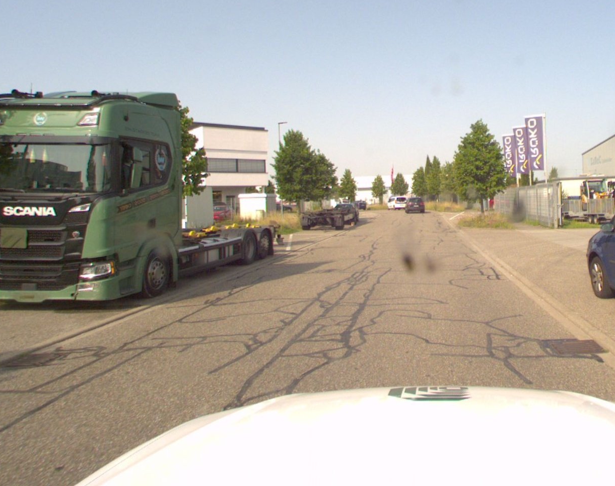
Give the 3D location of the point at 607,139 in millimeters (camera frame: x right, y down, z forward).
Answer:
(42748, -14405, 61305)

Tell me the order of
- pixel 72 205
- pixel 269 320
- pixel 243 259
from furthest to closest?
pixel 243 259 → pixel 72 205 → pixel 269 320

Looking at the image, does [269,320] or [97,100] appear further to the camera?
[97,100]

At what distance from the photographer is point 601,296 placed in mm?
6524

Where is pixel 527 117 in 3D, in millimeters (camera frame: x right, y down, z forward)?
(12174, -6815, 24642)

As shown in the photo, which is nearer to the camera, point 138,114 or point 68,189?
point 68,189

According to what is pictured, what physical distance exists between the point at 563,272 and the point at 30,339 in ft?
28.4

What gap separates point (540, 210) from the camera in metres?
24.1

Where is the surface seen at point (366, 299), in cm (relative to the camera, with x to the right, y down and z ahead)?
(102, 90, 803)

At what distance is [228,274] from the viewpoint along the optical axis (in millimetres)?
12541

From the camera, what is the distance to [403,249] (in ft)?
52.2

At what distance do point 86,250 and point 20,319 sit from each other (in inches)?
51.2

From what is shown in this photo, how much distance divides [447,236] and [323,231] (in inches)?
366

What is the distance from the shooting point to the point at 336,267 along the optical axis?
1231 cm

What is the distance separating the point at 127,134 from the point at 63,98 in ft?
3.89

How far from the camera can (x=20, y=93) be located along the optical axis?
9407 mm

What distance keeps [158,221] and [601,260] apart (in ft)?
25.3

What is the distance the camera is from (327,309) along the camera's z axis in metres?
7.39

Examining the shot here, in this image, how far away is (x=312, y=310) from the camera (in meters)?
7.42

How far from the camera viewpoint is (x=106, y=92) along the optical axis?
10.0 metres

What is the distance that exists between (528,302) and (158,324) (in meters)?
5.38

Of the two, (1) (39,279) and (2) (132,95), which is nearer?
(1) (39,279)

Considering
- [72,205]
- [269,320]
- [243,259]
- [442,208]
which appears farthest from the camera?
[442,208]
